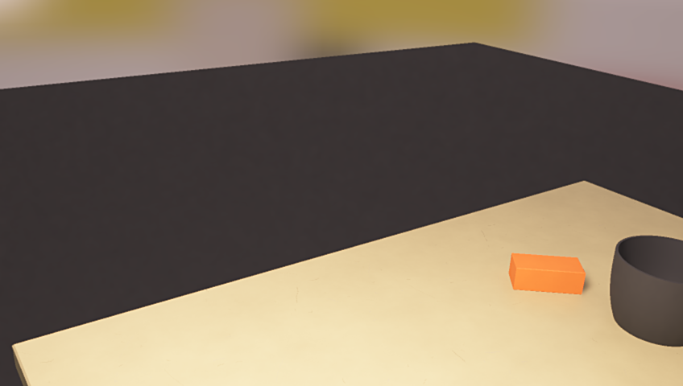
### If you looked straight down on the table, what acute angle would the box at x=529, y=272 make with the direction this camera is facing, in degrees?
86

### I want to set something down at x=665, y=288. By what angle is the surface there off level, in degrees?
90

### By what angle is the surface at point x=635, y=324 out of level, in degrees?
75

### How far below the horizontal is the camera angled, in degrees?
23

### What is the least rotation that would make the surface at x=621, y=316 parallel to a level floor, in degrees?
74

